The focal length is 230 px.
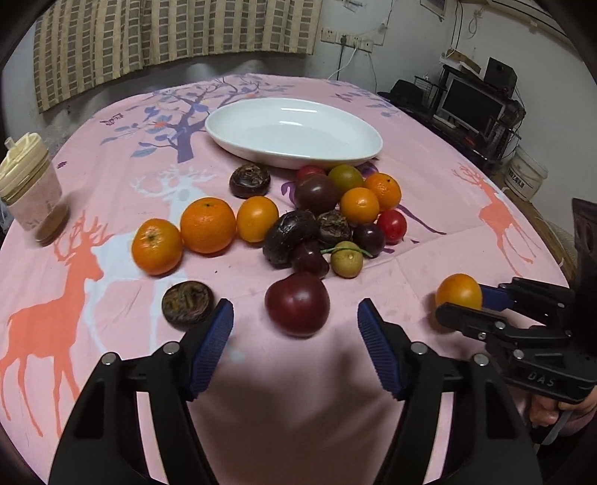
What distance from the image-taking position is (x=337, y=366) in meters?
0.130

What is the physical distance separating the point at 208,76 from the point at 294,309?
3.877 ft

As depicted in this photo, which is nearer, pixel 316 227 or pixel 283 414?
pixel 283 414

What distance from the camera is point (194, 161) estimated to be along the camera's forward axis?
0.837ft

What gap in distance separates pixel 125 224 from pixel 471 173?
0.555m

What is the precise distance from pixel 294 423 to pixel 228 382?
4.6 cm

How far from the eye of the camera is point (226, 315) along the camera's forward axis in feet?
0.348

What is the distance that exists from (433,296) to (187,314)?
190mm

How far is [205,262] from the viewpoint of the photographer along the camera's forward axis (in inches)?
6.68

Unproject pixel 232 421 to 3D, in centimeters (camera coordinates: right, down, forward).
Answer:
(-3.6, 10.2, 10.0)

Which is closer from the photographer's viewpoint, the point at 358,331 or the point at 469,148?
the point at 358,331

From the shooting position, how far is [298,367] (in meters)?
0.128

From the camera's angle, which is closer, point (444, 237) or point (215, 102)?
point (444, 237)

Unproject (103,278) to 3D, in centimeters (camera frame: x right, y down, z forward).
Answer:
(-16.2, 2.7, 14.3)

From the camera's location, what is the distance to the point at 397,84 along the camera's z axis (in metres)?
1.003

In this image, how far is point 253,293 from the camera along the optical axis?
6.21 inches

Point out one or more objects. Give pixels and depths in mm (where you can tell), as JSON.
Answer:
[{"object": "white oval dish", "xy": [291, 138], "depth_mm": 310}, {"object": "lidded cup", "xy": [34, 187]}, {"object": "dark red plum", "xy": [297, 304], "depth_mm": 124}]

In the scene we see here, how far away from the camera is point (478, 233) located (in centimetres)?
23.3
